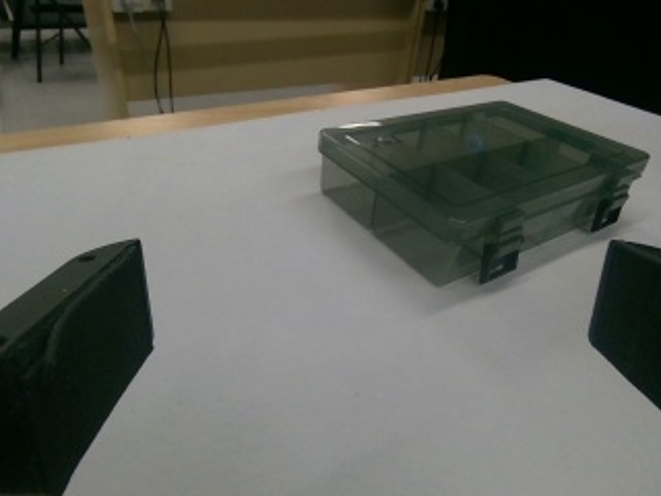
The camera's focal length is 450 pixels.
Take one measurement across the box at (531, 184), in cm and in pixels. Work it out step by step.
Physical span ≈ 20.7 cm
Edges: (350, 213), (642, 168)
Span in the image = sqrt((642 - 350)^2 + (213 - 168)^2) = 295 px
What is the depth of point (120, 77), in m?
1.42
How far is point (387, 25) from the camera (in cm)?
177.1
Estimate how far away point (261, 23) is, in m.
1.54
